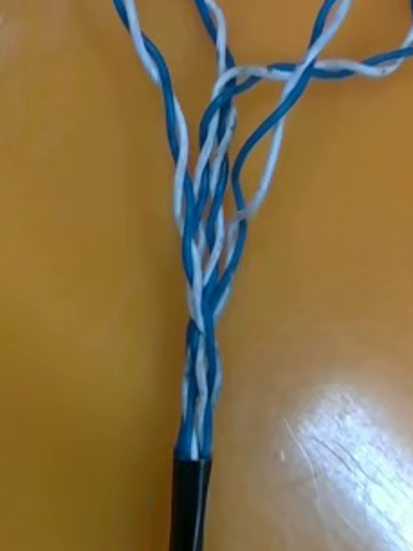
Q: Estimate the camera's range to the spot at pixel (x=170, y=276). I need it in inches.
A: 3.8in
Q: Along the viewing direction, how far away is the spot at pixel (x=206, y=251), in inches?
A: 3.9in
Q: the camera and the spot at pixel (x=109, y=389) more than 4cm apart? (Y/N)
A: Y
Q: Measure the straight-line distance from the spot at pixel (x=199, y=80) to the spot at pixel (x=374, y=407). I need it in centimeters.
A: 5.2cm
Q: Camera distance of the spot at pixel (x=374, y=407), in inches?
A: 4.1in
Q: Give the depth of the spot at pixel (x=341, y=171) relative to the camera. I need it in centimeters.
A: 10.2cm
